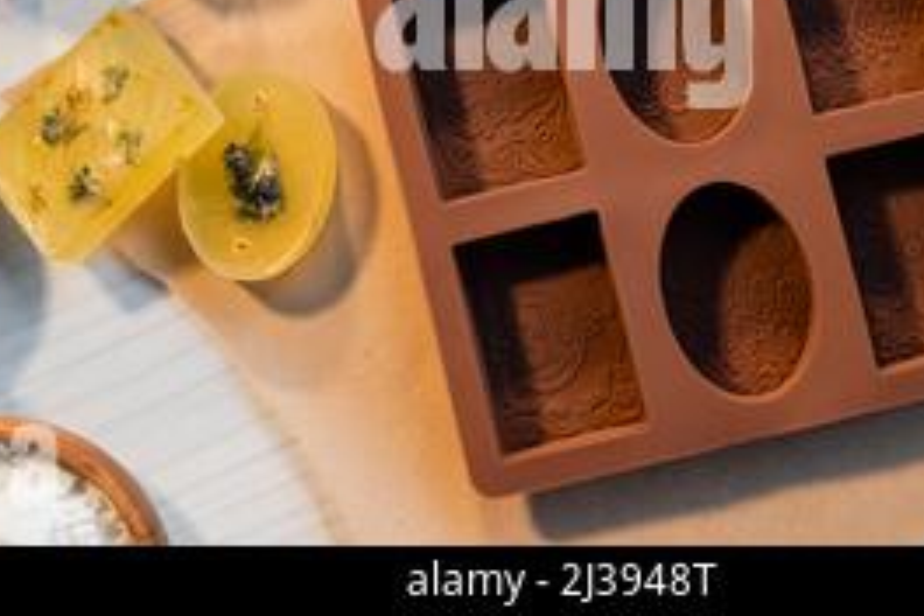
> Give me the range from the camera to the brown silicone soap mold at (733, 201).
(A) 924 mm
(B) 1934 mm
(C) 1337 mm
A
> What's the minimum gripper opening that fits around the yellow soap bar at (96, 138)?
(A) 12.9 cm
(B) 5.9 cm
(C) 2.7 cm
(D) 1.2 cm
B
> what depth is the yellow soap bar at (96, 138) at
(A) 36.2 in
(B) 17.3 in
A
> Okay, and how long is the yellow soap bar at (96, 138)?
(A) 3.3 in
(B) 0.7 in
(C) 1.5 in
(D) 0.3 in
A
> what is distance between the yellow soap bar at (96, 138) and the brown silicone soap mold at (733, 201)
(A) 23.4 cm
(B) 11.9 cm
A
